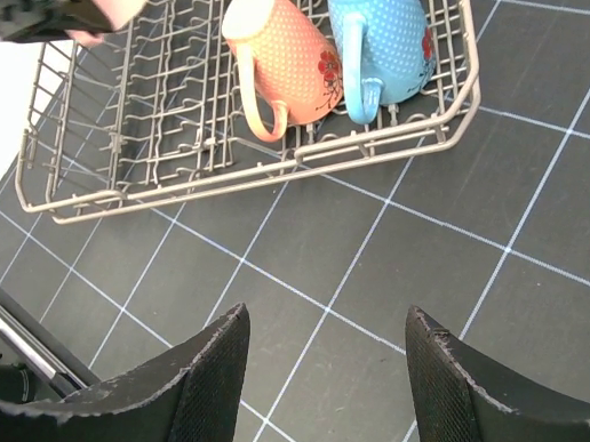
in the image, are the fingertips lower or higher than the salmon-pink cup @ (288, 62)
lower
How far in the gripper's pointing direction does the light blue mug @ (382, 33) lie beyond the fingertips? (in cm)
26.7 centimeters
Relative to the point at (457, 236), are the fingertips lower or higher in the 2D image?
lower
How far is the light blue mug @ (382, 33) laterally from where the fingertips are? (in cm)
3.8 centimeters to the right
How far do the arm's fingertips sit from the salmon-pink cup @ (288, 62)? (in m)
0.291 meters
